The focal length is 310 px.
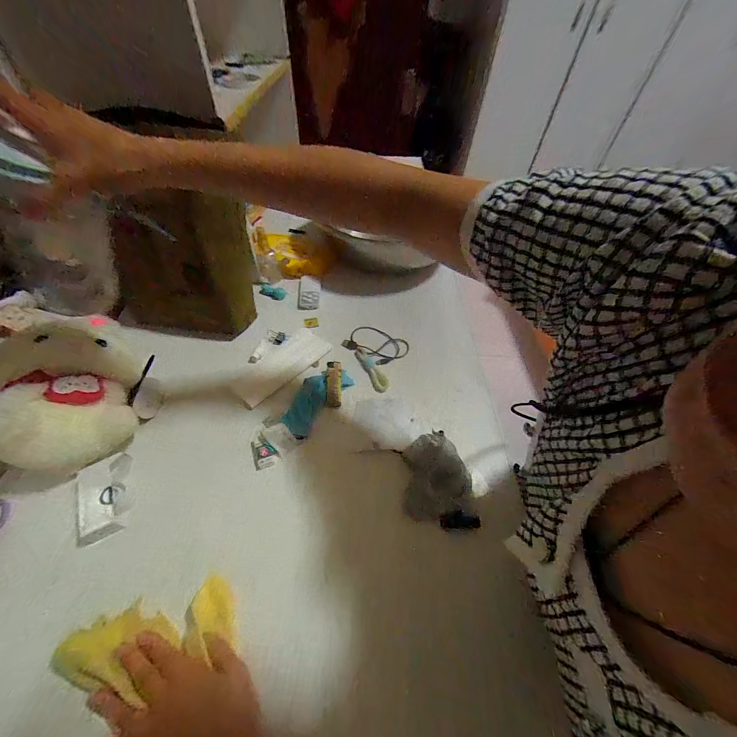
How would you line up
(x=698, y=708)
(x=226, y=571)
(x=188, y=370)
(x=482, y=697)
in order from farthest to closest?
1. (x=188, y=370)
2. (x=226, y=571)
3. (x=482, y=697)
4. (x=698, y=708)

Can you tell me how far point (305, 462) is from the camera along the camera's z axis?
43.9cm

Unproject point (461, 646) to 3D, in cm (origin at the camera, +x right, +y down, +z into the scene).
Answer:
(9.2, 27.7, 31.0)

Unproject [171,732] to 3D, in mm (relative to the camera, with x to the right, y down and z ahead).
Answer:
(-169, 313, 268)

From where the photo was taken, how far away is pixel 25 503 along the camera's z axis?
1.322ft

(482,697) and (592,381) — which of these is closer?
(592,381)

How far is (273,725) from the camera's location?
0.892ft

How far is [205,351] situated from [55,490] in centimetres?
26.9

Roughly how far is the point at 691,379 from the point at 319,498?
38.5 centimetres

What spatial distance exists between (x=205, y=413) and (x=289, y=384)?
13.3cm

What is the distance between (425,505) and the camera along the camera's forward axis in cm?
40.6

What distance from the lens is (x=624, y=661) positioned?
6.71 inches

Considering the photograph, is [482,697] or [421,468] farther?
[421,468]

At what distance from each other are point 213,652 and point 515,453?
41.5 cm

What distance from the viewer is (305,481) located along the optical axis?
42.8 centimetres

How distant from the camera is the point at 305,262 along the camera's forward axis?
0.684 m

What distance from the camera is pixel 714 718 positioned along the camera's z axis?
0.135m

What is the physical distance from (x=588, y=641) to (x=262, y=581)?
12.22 inches

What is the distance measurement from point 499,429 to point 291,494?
31.0 centimetres

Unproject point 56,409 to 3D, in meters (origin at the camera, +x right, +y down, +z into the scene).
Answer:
(-0.383, 0.050, 0.382)

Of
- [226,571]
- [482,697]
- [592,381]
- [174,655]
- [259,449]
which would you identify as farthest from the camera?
[259,449]

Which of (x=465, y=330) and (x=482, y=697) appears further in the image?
(x=465, y=330)

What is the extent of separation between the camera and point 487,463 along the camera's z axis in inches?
17.38
